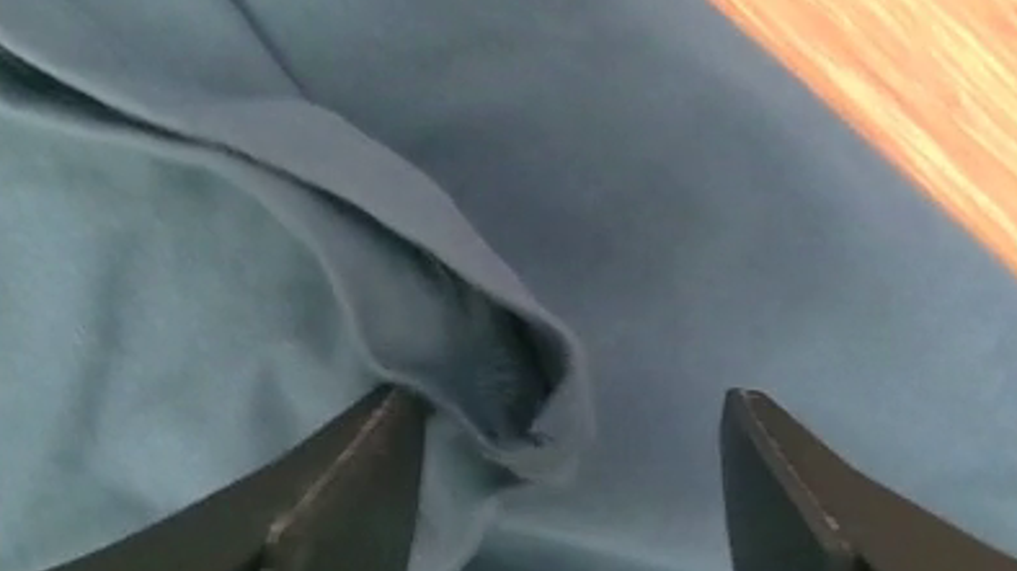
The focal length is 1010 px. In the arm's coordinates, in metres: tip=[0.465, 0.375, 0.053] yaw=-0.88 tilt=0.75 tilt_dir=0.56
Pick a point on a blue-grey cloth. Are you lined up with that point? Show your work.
Blue-grey cloth: pixel (210, 89)
Going straight down, the gripper lands at: (559, 390)
Gap right in the picture ≈ -0.053 m
Gap up in the picture ≈ 0.046 m
Picture right, in the arm's axes = (cos(yaw), sin(yaw)) = (cos(-0.88), sin(-0.88)) = (0.637, -0.771)
Picture up, in the arm's axes = (-sin(yaw), cos(yaw)) = (0.771, 0.637)
Move = gap right · picture right + gap up · picture up = -0.053 · (0.637, -0.771) + 0.046 · (0.771, 0.637) = (0.002, 0.070) m
Target = tip + move = (0.465, 0.375) + (0.002, 0.070) = (0.467, 0.445) m
Length of the move = √(0.002² + 0.070²) = 0.070 m
Lined up (within 0.02 m)? 0.070 ≥ 0.02, so no
